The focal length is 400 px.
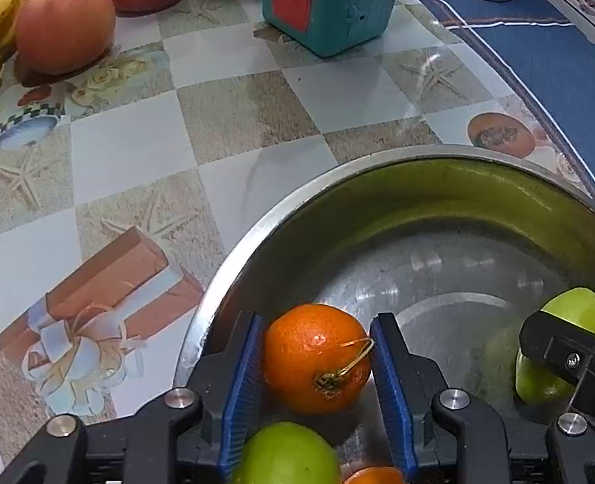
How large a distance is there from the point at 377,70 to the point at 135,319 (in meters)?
0.20

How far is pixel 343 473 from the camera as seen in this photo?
13.6 centimetres

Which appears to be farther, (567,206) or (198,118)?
(198,118)

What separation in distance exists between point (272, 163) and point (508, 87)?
18.4 cm

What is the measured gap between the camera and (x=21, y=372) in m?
0.14

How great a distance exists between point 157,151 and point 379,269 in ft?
0.41

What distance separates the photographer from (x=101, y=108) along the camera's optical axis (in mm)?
207

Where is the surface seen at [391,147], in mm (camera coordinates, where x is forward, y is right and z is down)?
(208, 51, -51)

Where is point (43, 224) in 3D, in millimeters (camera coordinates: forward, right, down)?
(172, -127, -7)

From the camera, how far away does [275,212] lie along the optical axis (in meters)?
0.15

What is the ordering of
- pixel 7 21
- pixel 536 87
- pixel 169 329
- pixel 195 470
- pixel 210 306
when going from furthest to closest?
pixel 536 87 > pixel 7 21 > pixel 169 329 > pixel 210 306 > pixel 195 470

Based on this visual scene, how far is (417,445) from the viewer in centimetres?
6.6

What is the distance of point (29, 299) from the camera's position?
15.5cm

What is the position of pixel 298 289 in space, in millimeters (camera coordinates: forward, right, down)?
(159, 0, 19)

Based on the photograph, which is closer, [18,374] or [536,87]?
[18,374]

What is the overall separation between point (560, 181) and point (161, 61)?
0.24 m

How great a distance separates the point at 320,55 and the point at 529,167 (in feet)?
0.49

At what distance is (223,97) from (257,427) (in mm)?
173

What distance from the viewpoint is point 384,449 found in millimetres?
142

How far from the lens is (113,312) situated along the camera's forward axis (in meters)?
0.16

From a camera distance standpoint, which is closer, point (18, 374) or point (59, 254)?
point (18, 374)

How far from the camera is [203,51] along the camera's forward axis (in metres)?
0.24

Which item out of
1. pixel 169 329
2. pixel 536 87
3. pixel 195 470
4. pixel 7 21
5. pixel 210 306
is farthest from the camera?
pixel 536 87
